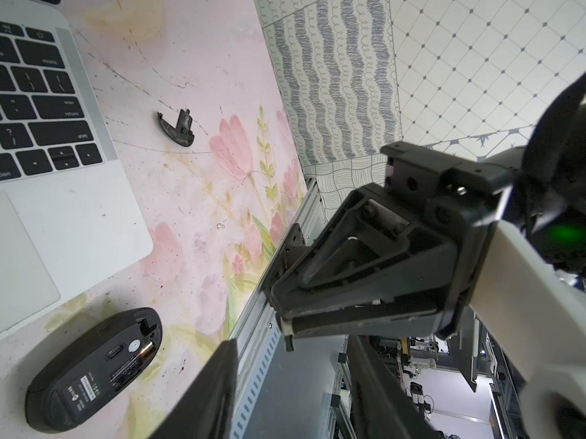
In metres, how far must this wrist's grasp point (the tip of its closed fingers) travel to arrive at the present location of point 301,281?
0.031

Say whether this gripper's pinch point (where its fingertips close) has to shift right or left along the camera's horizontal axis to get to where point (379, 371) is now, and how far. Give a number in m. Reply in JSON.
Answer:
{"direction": "right", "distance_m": 0.027}

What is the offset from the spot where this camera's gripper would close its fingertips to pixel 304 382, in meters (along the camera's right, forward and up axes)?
(0.027, 0.490, -0.308)

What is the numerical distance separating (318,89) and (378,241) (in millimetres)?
597

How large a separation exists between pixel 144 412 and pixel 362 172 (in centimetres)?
65.4

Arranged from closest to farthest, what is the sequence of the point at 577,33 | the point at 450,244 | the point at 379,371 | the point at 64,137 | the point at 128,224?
the point at 379,371 → the point at 450,244 → the point at 64,137 → the point at 128,224 → the point at 577,33

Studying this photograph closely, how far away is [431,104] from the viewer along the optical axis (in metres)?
0.565

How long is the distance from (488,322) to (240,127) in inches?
16.45

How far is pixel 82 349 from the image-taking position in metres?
0.192

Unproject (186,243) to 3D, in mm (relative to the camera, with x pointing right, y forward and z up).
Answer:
(-136, 317, -29)

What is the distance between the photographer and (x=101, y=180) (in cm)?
22.4

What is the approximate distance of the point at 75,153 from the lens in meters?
0.208

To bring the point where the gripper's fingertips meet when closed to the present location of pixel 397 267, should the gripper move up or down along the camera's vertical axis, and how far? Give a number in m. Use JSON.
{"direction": "up", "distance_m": 0.028}

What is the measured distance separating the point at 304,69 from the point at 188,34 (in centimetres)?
34.7

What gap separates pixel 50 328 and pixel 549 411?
0.987 feet

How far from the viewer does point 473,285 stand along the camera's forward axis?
0.130 metres

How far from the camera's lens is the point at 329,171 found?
2.437 ft

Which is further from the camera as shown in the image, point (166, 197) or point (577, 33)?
point (577, 33)

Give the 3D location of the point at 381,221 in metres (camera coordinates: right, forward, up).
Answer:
(0.049, 0.138, -0.001)

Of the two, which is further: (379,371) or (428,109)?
(428,109)

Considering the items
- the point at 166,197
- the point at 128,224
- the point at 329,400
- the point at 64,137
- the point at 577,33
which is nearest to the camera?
the point at 64,137

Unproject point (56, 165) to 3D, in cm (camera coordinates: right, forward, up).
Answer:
(-18.8, 19.6, 4.0)

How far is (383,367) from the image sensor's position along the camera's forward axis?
80 millimetres

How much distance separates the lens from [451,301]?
0.128 meters

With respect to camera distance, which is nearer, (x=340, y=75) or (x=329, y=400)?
(x=340, y=75)

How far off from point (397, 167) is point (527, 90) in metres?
0.598

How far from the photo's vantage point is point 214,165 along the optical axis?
1.214 ft
